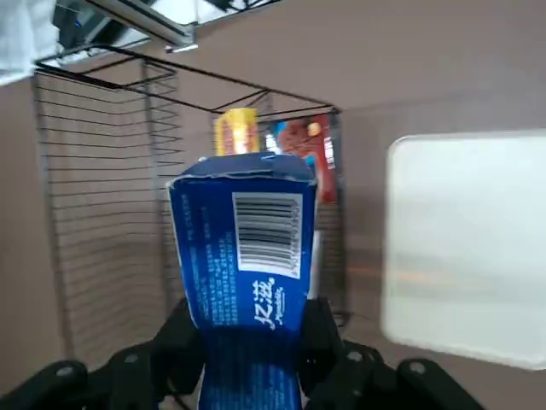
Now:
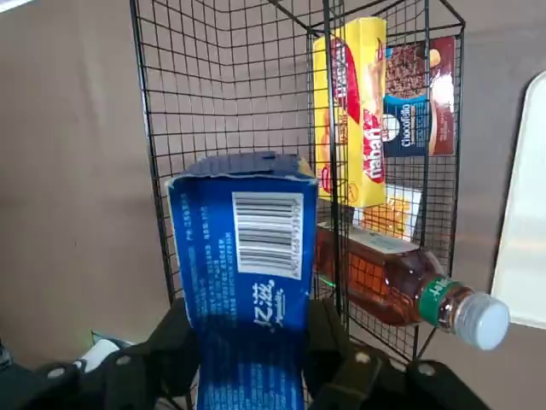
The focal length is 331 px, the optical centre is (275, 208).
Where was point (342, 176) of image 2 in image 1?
hidden
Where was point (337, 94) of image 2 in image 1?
hidden
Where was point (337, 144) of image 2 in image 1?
hidden
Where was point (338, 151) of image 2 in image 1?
hidden
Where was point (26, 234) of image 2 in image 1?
out of view
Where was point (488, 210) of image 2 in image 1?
[372, 247]
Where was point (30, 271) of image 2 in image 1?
out of view
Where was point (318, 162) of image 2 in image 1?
hidden
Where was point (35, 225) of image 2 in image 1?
out of view
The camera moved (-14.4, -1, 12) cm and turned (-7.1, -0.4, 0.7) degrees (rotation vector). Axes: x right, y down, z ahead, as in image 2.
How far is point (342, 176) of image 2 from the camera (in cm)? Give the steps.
Same point in image 1: hidden, so can't triangulate
Depth by eye ≈ 38.9 cm
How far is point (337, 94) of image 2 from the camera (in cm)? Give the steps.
Same point in image 1: hidden, so can't triangulate
Depth by eye ≈ 37.7 cm
